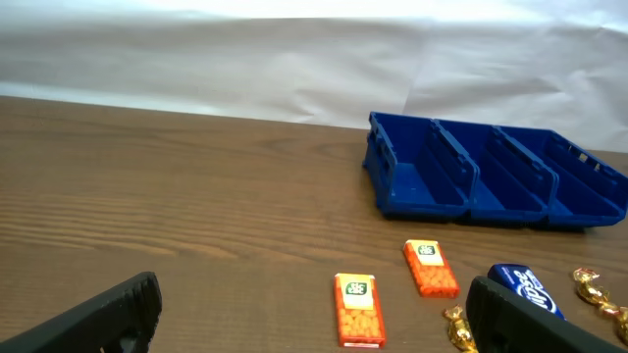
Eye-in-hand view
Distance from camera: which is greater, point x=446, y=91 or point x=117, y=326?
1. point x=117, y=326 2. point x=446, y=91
2
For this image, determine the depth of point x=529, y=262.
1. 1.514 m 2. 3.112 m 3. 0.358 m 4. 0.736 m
3
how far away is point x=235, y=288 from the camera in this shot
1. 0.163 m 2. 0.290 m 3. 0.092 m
2
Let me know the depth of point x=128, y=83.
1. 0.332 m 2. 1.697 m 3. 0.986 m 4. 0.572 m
4
